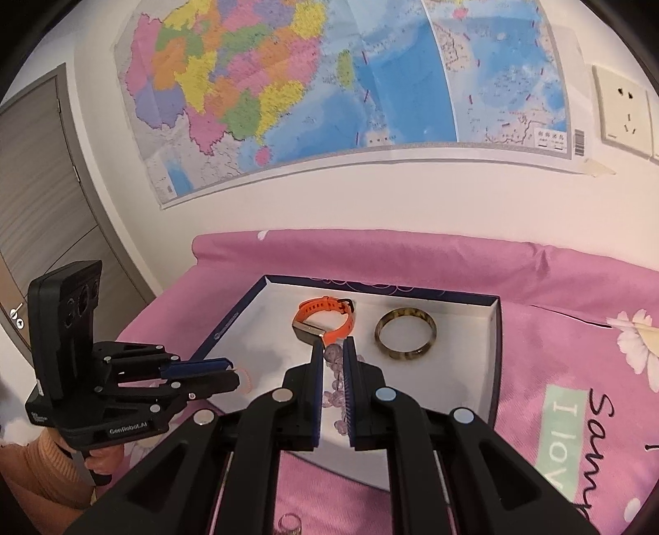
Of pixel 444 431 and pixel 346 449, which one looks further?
pixel 346 449

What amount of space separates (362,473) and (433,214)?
0.932 ft

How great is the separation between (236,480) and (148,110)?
72.3 centimetres

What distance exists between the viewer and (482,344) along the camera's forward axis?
20.4 cm

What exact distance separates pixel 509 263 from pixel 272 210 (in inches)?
14.59

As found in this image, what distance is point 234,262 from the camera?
497 millimetres

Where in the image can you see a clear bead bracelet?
[336, 381]

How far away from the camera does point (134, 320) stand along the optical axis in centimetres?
41.7

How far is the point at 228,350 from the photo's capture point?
285mm

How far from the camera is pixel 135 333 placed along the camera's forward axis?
1.243 ft

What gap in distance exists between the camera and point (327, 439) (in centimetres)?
18.0

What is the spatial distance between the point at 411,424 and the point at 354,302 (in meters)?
0.23

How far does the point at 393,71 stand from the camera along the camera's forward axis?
0.19m

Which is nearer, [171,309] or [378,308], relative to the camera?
[378,308]

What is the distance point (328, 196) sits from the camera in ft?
1.13

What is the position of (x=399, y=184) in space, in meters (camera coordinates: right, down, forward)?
(0.083, -0.123, 0.283)

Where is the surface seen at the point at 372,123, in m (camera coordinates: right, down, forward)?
(0.047, -0.186, 0.245)

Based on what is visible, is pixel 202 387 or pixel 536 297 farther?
pixel 536 297
